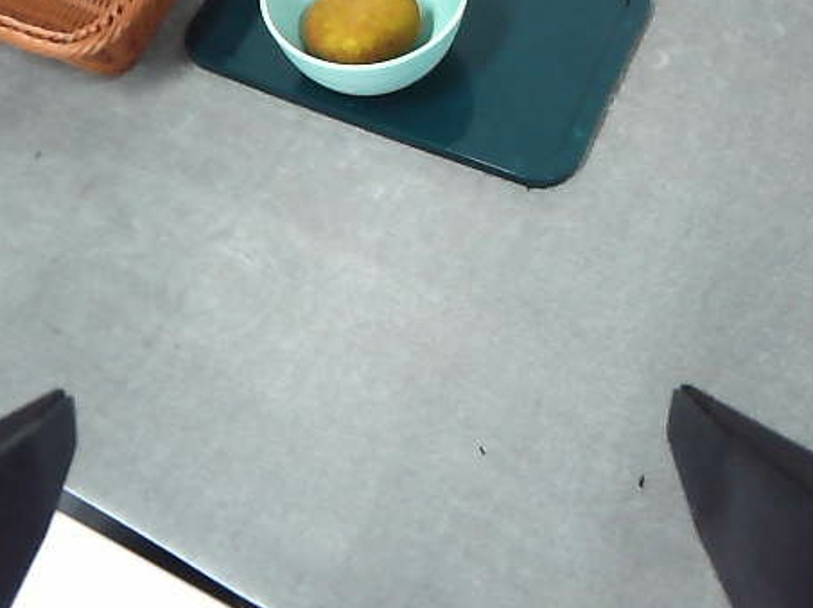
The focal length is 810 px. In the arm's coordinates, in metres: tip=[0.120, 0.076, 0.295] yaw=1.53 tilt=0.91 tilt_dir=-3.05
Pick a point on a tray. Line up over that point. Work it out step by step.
Tray: pixel (514, 101)
Spot straight below the gripper: (470, 600)
Error right in the picture ≈ 0.039 m
Error up in the picture ≈ 0.268 m
Picture right, in the arm's axes = (cos(yaw), sin(yaw)) = (cos(1.53), sin(1.53)) = (0.041, 0.999)
Picture up, in the arm's axes = (-sin(yaw), cos(yaw)) = (-0.999, 0.041)
Move = error right × picture right + error up × picture up = 0.039 × (0.041, 0.999) + 0.268 × (-0.999, 0.041) = (-0.266, 0.050) m
Target = tip + move = (0.120, 0.076) + (-0.266, 0.050) = (-0.146, 0.126) m
Distance to move = √((-0.266)² + 0.050²) = 0.271 m
Lined up already (within 0.02 m)? 0.271 ≥ 0.02, so no
